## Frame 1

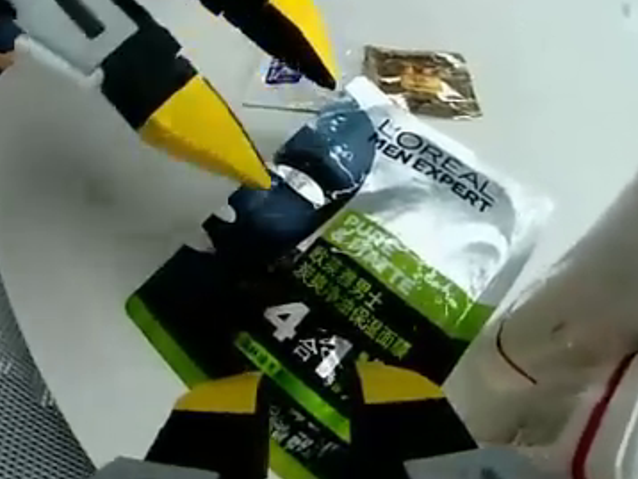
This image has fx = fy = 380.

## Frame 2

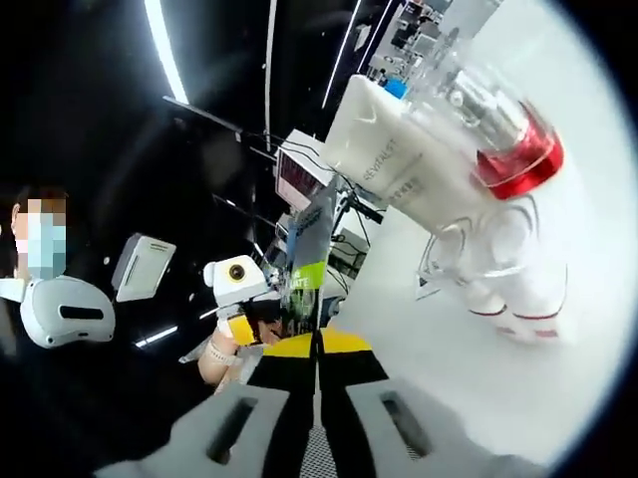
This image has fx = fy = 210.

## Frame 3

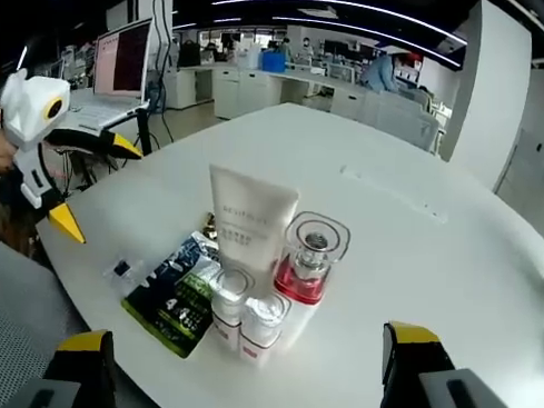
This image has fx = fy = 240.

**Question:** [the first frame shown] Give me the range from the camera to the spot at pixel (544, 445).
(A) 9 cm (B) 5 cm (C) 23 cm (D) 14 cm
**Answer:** (B)

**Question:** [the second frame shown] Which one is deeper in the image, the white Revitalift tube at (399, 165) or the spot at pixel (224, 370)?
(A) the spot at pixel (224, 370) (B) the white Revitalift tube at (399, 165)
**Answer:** (A)

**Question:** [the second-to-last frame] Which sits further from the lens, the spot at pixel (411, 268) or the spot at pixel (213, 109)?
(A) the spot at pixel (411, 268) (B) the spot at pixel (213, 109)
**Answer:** (B)

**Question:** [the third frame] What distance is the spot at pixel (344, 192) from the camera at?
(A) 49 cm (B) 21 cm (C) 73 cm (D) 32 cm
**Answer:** (A)

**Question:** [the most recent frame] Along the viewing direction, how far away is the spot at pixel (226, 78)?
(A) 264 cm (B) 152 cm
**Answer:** (A)

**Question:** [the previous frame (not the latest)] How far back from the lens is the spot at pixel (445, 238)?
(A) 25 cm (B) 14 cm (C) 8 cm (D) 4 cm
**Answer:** (C)

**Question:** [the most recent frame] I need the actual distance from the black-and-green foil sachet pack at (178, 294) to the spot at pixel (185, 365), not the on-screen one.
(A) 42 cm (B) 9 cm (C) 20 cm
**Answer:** (B)

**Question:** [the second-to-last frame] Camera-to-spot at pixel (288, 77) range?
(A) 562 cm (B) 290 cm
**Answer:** (B)

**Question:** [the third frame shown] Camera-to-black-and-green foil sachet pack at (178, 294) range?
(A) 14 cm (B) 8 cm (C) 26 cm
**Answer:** (C)

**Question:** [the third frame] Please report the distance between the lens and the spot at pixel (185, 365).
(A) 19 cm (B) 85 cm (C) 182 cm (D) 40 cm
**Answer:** (A)

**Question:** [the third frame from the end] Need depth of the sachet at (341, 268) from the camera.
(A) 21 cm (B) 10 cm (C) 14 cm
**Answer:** (C)

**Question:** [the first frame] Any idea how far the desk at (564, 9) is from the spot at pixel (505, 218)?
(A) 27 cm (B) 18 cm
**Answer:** (A)

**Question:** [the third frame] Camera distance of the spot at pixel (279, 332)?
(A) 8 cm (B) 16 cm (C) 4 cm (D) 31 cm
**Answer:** (B)

